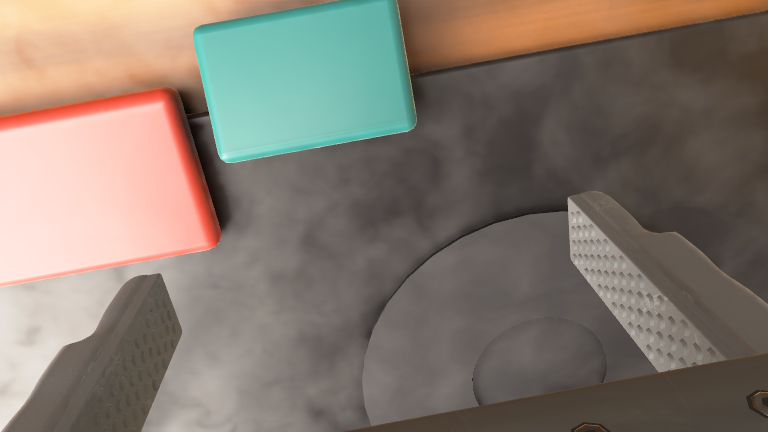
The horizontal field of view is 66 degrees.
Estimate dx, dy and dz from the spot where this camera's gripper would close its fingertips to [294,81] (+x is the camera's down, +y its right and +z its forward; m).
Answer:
(-0.081, -0.041, 0.130)

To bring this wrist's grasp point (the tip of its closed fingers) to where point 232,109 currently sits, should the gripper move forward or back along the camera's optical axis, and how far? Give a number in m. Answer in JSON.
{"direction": "forward", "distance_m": 0.132}

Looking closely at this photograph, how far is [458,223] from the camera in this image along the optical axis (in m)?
0.384

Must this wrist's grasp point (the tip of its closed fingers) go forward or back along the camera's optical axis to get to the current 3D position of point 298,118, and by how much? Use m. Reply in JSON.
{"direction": "forward", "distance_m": 0.133}

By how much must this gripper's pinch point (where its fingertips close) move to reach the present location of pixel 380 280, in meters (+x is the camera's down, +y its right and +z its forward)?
(0.030, 0.001, 0.234)

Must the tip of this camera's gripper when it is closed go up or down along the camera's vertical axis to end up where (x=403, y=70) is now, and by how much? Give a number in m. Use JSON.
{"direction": "up", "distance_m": 0.086}

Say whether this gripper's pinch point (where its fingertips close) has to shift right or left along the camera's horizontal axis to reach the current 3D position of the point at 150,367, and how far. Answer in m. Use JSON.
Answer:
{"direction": "left", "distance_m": 0.052}

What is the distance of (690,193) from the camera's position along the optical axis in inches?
15.27

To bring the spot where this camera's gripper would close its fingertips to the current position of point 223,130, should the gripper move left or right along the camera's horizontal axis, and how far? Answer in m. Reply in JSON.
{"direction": "left", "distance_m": 0.077}

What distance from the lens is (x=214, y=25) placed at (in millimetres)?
290

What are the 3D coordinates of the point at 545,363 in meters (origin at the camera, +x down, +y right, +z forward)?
(0.108, 0.118, 0.431)

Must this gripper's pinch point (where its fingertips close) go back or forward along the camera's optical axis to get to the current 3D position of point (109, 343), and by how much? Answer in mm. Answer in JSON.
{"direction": "back", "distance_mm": 33}

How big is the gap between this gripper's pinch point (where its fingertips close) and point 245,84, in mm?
165

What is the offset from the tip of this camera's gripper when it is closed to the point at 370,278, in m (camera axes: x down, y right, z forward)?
(0.028, -0.005, 0.233)

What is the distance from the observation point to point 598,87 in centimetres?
35.6

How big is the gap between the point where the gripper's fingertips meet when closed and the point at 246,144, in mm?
157

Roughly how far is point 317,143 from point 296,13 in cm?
6.4

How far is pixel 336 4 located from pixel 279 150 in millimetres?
77

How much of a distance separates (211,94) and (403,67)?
0.317 feet

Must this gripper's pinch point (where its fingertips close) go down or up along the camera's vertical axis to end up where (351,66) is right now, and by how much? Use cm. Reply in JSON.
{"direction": "up", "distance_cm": 8.8}
